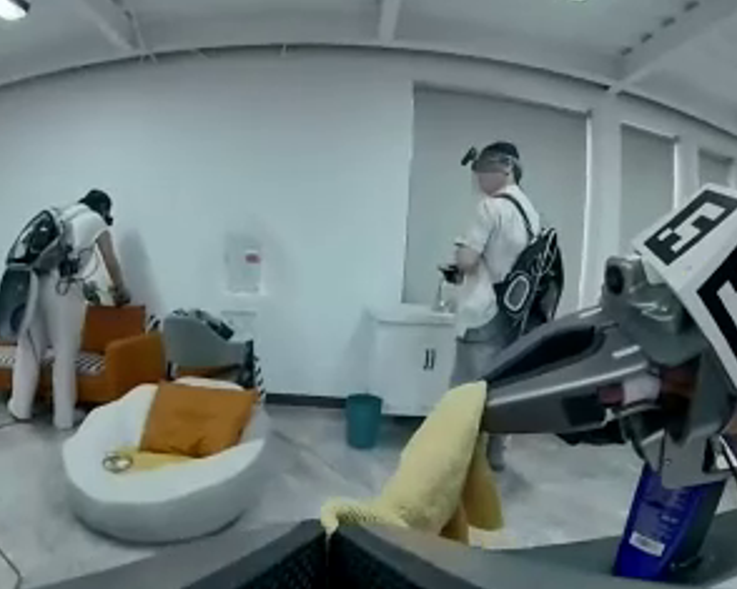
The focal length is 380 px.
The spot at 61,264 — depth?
193.1 centimeters
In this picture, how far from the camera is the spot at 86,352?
250.8 centimeters
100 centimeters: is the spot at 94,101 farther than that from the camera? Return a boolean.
true
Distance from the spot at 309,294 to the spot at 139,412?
154.9 centimeters
